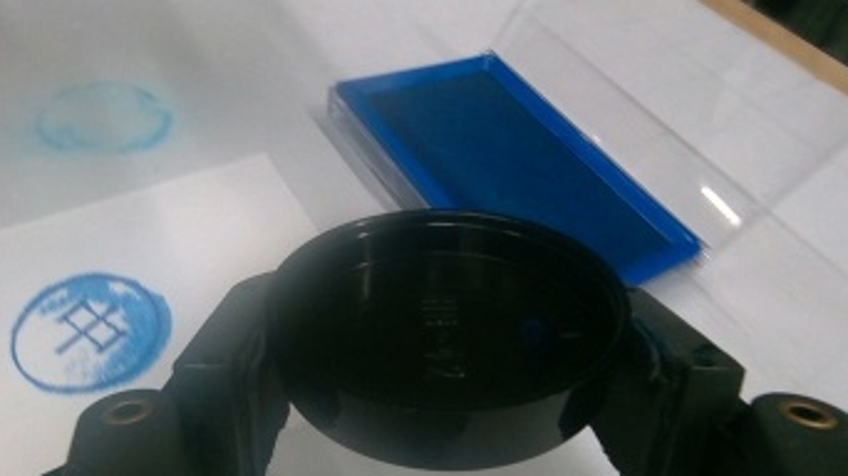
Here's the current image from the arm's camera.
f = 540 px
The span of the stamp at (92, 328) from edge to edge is 0.042m.
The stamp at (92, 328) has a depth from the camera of 0.156m.
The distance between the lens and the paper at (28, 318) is 0.154m.
